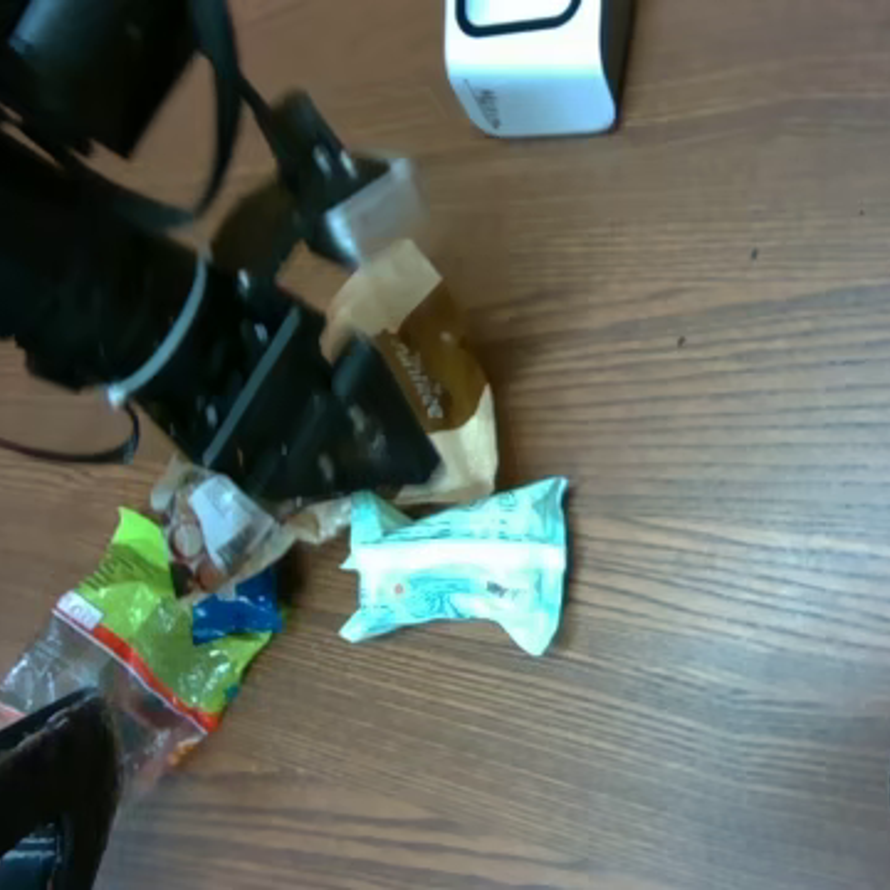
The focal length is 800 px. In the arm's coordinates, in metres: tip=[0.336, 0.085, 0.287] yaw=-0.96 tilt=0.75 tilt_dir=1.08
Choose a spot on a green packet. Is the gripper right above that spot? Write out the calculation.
Green packet: at (142, 629)
Where the gripper would land: (761, 653)
Gap right in the picture: about -0.345 m
Gap up in the picture: about 0.007 m
Picture right, in the arm's axes = (cos(yaw), sin(yaw)) = (cos(-0.96), sin(-0.96)) = (0.574, -0.819)
Picture up, in the arm's axes = (-sin(yaw), cos(yaw)) = (0.819, 0.574)
Move = gap right * picture right + gap up * picture up = -0.345 * (0.574, -0.819) + 0.007 * (0.819, 0.574) = (-0.192, 0.287) m
New position = tip + move = (0.336, 0.085) + (-0.192, 0.287) = (0.144, 0.372) m
Length of the move = sqrt((-0.192)^2 + 0.287^2) = 0.345 m
Lined up (within 0.02 m)? 0.345 >= 0.02, so no
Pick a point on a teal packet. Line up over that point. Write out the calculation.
Teal packet: at (463, 567)
Where the gripper would land: (761, 653)
Gap right in the picture: about -0.140 m
Gap up in the picture: about 0.041 m
Picture right, in the arm's axes = (cos(yaw), sin(yaw)) = (cos(-0.96), sin(-0.96)) = (0.574, -0.819)
Picture up, in the arm's axes = (-sin(yaw), cos(yaw)) = (0.819, 0.574)
Move = gap right * picture right + gap up * picture up = -0.140 * (0.574, -0.819) + 0.041 * (0.819, 0.574) = (-0.047, 0.138) m
New position = tip + move = (0.336, 0.085) + (-0.047, 0.138) = (0.289, 0.223) m
Length of the move = sqrt((-0.047)^2 + 0.138^2) = 0.146 m
Lined up before moving (within 0.02 m)? 0.146 >= 0.02, so no
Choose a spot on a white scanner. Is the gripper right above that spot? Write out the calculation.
White scanner: at (535, 63)
Where the gripper would land: (761, 653)
Gap right in the picture: about -0.088 m
Gap up in the picture: about 0.294 m
Picture right, in the arm's axes = (cos(yaw), sin(yaw)) = (cos(-0.96), sin(-0.96)) = (0.574, -0.819)
Picture up, in the arm's axes = (-sin(yaw), cos(yaw)) = (0.819, 0.574)
Move = gap right * picture right + gap up * picture up = -0.088 * (0.574, -0.819) + 0.294 * (0.819, 0.574) = (0.190, 0.241) m
New position = tip + move = (0.336, 0.085) + (0.190, 0.241) = (0.526, 0.326) m
Length of the move = sqrt(0.190^2 + 0.241^2) = 0.307 m
Lined up (within 0.02 m)? 0.307 >= 0.02, so no
